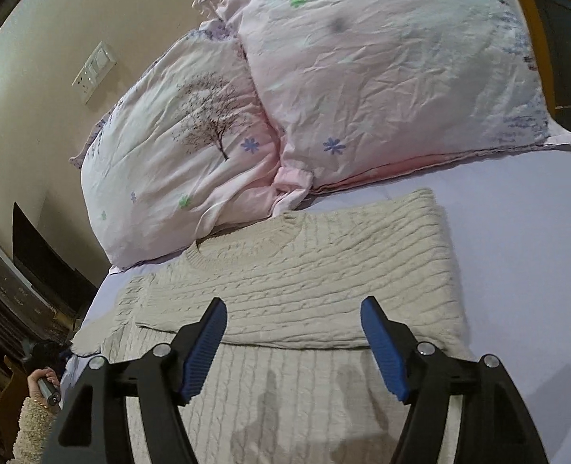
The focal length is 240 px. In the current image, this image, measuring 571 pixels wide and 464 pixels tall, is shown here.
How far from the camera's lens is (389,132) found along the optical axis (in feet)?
0.75

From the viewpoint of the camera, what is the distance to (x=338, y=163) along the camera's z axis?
26.7cm

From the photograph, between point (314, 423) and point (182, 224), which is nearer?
point (314, 423)

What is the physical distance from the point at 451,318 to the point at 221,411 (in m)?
0.19

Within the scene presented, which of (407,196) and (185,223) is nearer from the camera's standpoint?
(407,196)

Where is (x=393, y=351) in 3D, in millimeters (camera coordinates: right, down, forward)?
(38, 42, 73)

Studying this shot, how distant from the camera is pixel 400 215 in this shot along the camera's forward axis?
7.98 inches

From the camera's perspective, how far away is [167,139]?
0.27 meters

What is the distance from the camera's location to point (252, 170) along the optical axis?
29.5 centimetres

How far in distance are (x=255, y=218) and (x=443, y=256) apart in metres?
0.22

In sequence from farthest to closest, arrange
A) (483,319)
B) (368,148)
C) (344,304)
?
(368,148) → (344,304) → (483,319)

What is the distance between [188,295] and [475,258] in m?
0.30

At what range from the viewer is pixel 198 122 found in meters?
0.26

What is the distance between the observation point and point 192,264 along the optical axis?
32.0 cm

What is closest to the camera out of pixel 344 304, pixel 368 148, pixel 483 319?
pixel 483 319

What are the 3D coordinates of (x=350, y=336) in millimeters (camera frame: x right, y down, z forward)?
(45, 73, 157)

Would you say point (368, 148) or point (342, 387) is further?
point (368, 148)

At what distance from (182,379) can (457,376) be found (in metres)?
0.09

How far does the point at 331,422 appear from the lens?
4.76 inches

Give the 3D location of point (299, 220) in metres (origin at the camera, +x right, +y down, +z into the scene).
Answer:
(0.015, -0.012, 0.260)

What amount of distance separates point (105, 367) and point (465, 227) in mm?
250

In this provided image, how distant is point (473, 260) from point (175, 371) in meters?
0.20

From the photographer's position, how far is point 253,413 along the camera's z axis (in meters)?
0.15
